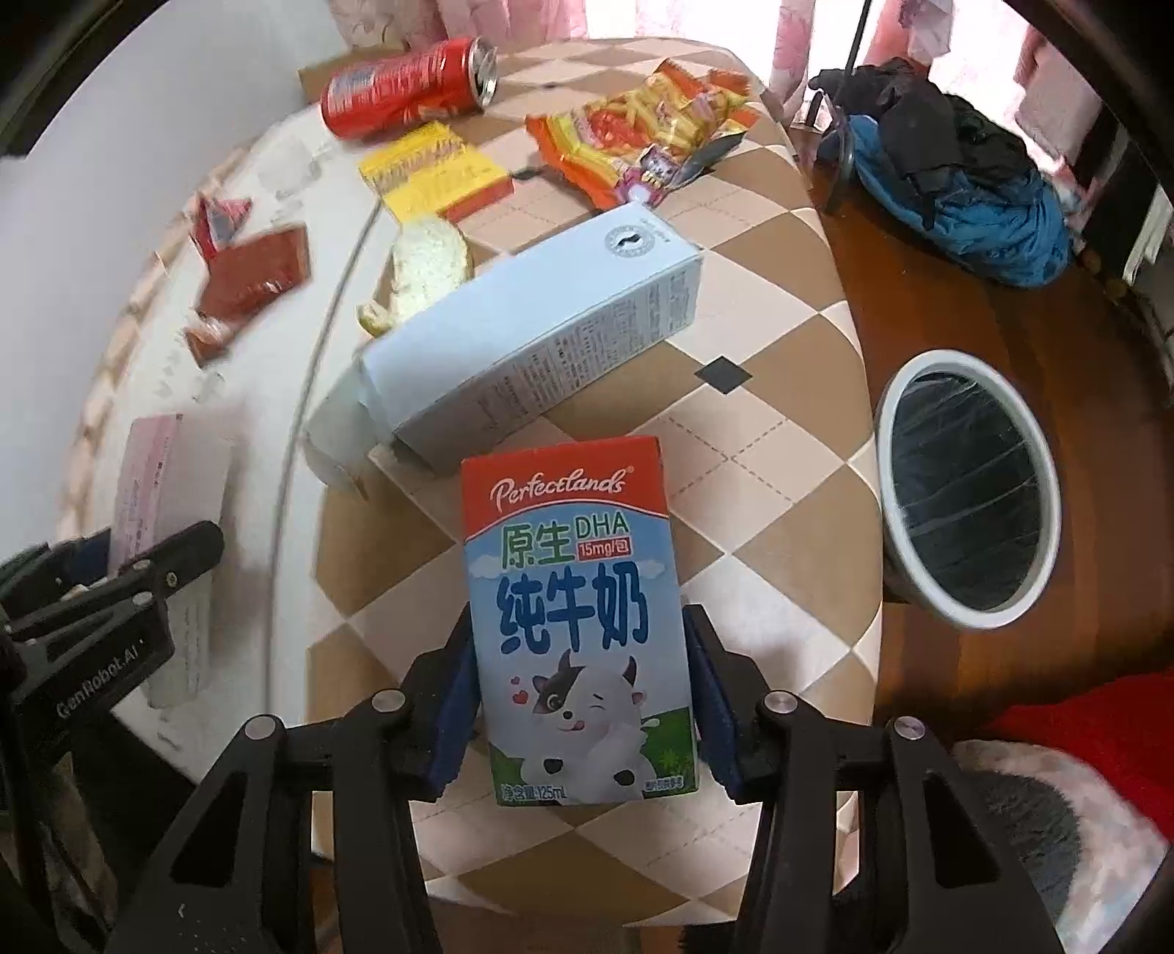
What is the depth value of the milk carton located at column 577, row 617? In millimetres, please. 94 mm
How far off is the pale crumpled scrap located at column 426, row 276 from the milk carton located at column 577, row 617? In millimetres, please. 143 mm
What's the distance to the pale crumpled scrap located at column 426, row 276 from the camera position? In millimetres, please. 157 mm
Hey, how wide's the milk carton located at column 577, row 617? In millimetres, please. 45 mm
